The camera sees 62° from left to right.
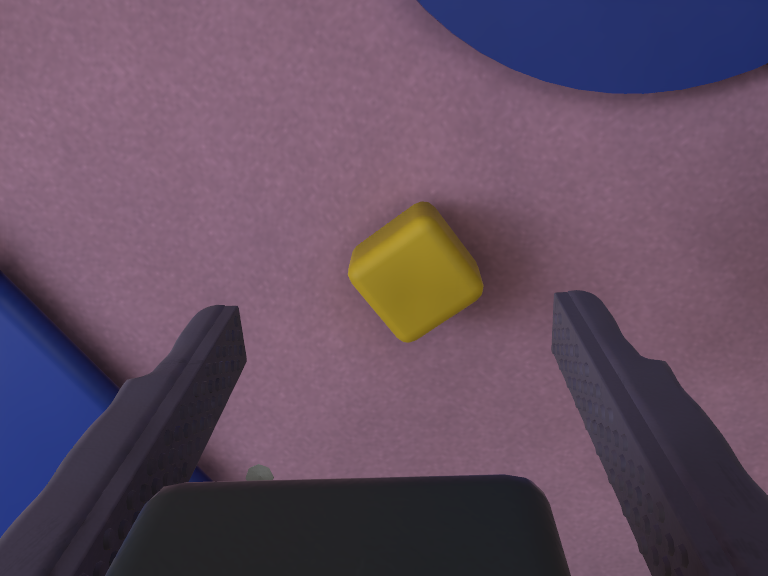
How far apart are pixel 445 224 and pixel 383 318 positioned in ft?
0.12

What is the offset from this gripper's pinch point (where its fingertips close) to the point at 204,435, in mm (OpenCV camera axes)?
(-42, 21, -31)

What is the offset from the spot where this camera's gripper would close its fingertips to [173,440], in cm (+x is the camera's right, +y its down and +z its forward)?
(-4.3, 1.8, -4.8)

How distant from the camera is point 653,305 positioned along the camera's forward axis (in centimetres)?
22.8

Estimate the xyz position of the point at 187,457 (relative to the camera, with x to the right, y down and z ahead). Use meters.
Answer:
(-0.039, 0.034, 0.127)

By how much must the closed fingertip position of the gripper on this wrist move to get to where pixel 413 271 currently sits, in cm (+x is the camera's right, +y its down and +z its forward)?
(0.6, -1.5, 3.0)

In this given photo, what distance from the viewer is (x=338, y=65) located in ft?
0.66

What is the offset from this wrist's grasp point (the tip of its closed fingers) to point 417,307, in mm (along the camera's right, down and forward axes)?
(8, -4, 35)

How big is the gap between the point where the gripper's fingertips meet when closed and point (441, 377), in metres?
0.08

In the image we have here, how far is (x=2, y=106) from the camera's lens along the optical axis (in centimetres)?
20.9

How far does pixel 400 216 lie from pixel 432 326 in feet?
0.12

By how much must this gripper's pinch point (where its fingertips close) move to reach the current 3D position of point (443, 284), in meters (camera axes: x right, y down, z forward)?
(0.016, -0.011, 0.031)

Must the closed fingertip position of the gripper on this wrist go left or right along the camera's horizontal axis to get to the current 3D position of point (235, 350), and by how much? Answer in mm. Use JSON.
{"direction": "left", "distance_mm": 41}

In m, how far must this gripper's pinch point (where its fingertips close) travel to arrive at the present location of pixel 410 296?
0.04

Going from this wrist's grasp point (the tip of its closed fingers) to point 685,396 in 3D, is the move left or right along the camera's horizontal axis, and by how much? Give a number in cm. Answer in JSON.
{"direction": "right", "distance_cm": 5.1}

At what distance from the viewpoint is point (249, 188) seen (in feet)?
0.71

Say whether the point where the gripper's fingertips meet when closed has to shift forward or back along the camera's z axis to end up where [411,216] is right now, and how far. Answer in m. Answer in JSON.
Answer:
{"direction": "forward", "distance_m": 0.032}

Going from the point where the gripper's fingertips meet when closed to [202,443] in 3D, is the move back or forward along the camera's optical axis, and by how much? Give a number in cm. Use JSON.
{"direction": "back", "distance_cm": 3.4}

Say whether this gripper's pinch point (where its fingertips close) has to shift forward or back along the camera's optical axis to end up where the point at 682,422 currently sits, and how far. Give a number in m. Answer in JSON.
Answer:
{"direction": "back", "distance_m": 0.062}

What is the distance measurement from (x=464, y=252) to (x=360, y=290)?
36 millimetres
